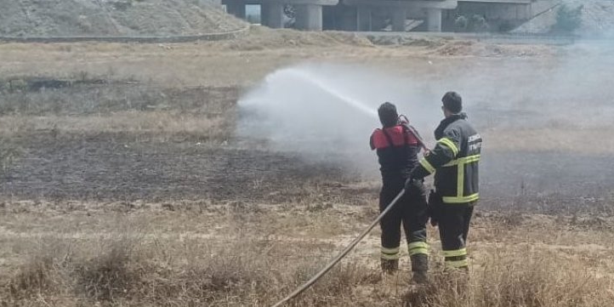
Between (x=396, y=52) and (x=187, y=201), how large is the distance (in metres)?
36.3

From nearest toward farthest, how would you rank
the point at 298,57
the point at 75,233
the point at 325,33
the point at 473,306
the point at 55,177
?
the point at 473,306 → the point at 75,233 → the point at 55,177 → the point at 298,57 → the point at 325,33

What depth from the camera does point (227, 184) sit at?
13713 mm

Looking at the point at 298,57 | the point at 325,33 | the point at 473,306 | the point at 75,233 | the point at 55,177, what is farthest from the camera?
the point at 325,33

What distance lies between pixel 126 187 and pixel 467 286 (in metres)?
7.99

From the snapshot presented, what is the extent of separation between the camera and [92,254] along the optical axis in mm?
8280

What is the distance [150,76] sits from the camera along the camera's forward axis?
32580 mm

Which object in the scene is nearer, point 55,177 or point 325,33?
point 55,177

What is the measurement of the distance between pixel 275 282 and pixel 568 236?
4.38 meters

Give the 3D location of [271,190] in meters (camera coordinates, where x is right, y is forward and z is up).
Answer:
(-0.56, 13.22, -0.61)

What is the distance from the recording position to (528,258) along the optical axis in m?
7.74

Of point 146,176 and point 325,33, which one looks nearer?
point 146,176

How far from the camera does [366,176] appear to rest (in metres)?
14.3

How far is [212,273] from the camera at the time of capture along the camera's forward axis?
785cm

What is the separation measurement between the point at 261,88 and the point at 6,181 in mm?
14455

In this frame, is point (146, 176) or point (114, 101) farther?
point (114, 101)

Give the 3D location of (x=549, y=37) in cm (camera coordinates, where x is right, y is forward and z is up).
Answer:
(1847, 5896, 881)

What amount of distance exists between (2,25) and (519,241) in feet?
171

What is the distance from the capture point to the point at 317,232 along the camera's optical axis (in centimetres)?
1034

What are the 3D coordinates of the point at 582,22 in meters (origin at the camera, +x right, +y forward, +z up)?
(27.14, 76.04, 12.93)

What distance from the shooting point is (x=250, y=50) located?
163ft

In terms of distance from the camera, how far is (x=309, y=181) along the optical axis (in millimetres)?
13947

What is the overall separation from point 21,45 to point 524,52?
29.1 meters
